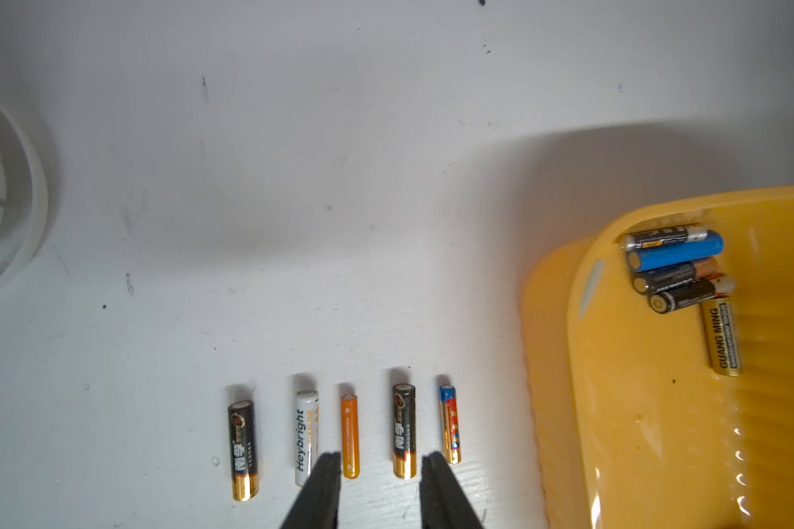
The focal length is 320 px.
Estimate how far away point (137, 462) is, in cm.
18.9
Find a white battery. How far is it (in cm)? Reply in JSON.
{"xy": [306, 399], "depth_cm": 18.5}
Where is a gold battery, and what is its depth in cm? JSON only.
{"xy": [716, 309], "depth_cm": 20.7}
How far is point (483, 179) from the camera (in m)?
0.209
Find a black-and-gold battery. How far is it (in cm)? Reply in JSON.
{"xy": [241, 409], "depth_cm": 18.2}
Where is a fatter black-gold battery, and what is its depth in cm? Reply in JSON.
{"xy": [405, 393], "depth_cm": 19.0}
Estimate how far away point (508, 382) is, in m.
0.208
